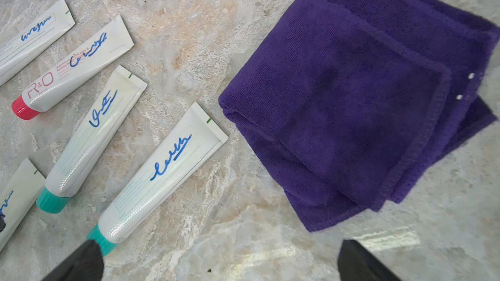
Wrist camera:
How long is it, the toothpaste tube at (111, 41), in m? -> It comes to about 0.160m.
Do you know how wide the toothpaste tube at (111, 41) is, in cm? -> Close to 3.6cm.
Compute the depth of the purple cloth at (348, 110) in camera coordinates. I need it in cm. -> 19.3cm, roughly.
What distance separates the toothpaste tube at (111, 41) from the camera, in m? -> That's 0.300m.
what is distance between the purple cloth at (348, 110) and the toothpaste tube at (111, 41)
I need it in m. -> They're about 0.266m apart.
